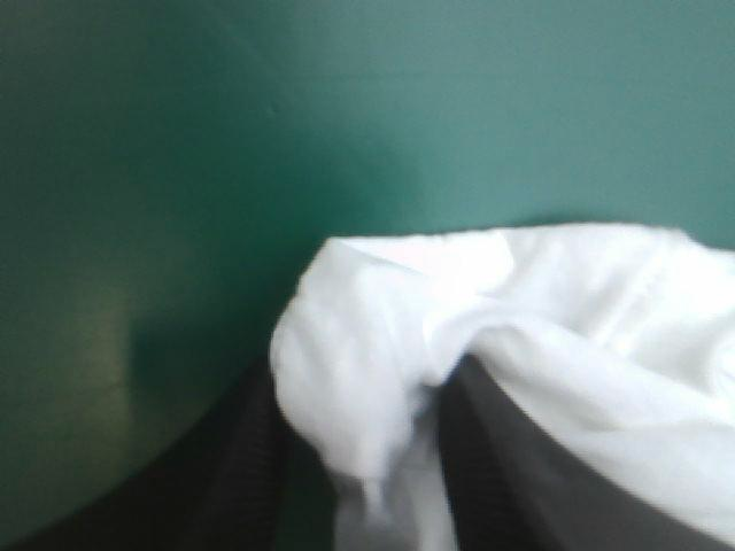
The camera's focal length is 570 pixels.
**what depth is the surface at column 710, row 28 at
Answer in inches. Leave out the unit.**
4.5

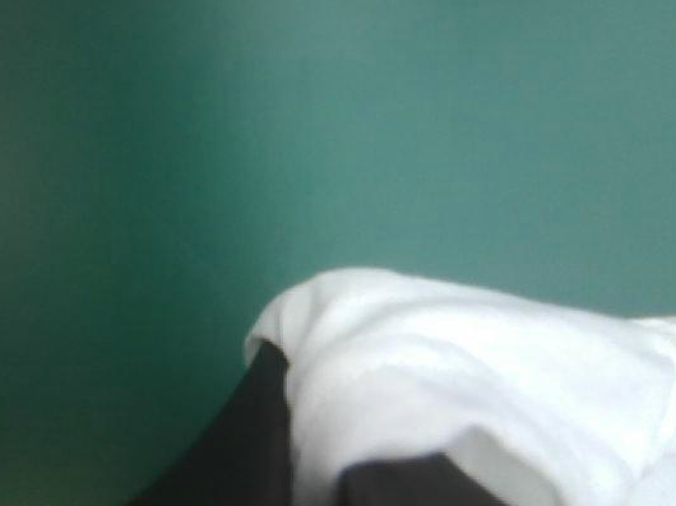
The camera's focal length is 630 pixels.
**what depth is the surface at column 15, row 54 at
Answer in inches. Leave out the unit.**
9.2

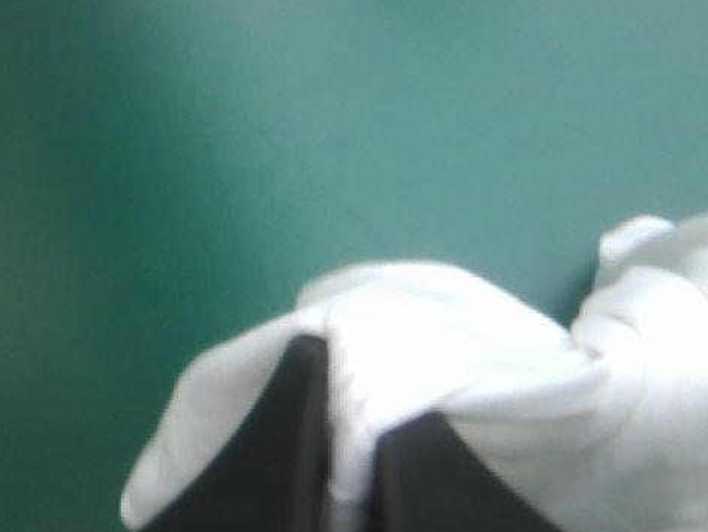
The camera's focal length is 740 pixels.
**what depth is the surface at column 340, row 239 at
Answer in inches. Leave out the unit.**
16.2

